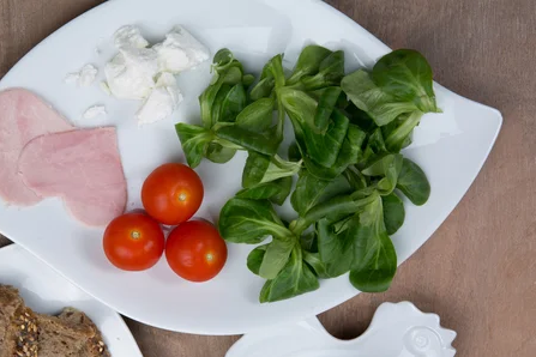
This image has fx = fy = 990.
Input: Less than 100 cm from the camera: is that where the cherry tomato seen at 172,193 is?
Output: Yes
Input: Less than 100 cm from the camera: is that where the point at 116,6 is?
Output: Yes
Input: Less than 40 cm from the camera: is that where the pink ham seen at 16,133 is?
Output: No
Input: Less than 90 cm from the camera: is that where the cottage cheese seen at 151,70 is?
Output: Yes
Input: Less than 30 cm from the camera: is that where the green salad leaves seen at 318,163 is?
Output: No
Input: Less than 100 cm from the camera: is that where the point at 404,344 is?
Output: Yes
